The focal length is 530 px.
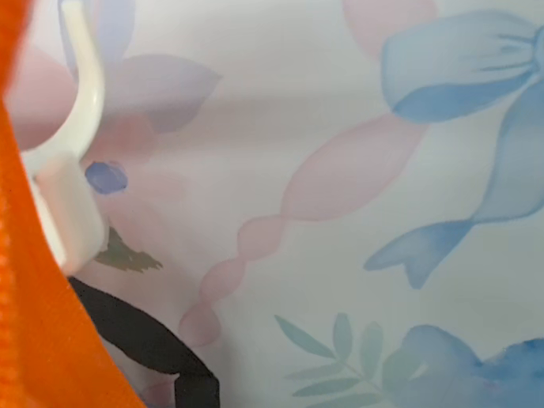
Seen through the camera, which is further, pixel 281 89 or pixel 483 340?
pixel 483 340

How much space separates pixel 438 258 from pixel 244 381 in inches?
7.00

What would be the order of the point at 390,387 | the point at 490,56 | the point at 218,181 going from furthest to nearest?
the point at 390,387
the point at 218,181
the point at 490,56

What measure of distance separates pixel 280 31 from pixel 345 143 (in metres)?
0.070

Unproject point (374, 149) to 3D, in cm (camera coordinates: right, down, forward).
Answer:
(4.9, -2.8, 32.0)

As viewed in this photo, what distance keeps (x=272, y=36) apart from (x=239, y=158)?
7.5 centimetres

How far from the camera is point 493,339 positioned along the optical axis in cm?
38.9

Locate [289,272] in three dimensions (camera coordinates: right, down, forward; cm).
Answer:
(0.6, 4.1, 38.0)

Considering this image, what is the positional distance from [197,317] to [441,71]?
0.758 ft

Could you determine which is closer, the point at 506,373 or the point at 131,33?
the point at 131,33

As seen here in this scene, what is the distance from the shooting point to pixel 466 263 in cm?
35.8

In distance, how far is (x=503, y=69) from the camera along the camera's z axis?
289mm

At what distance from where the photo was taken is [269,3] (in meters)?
0.274

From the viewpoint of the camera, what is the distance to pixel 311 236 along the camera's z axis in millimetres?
359

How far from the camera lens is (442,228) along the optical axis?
34.5 centimetres

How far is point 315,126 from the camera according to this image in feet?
1.030

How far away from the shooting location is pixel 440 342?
39.6cm

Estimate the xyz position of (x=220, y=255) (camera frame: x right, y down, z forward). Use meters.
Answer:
(-0.037, 0.033, 0.379)

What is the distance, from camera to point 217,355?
44.1 cm

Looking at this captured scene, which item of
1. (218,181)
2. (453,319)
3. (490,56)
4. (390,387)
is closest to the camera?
(490,56)

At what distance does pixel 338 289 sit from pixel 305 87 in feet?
0.444

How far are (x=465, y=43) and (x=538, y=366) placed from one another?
7.87 inches
